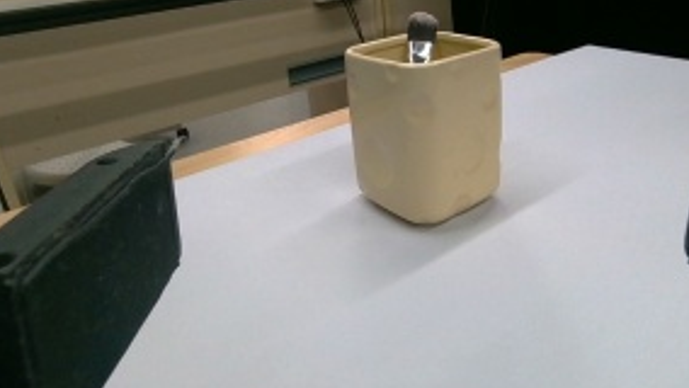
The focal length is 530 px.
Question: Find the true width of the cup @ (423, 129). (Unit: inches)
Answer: 3.8 inches

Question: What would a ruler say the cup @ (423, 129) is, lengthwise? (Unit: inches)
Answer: 5.8 inches

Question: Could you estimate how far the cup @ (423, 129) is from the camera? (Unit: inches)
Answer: 12.2 inches

